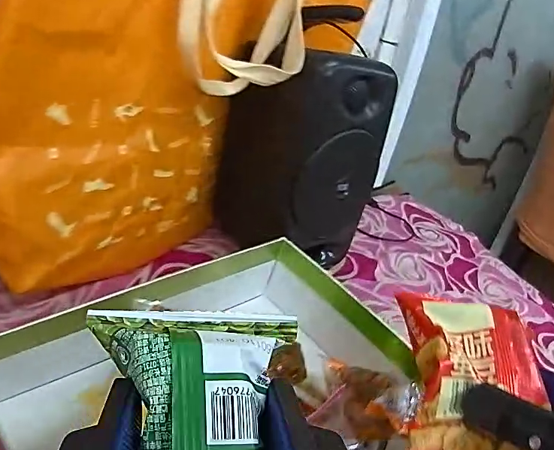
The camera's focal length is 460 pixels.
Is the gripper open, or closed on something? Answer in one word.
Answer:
Closed
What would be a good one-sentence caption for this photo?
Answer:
A gripper holds a green snack packet over an open box, with a black speaker and an orange tote bag behind it.
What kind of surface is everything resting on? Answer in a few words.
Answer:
Pink and white rose-patterned cloth
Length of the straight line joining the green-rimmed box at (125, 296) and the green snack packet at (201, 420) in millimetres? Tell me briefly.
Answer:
That's roughly 227 mm.
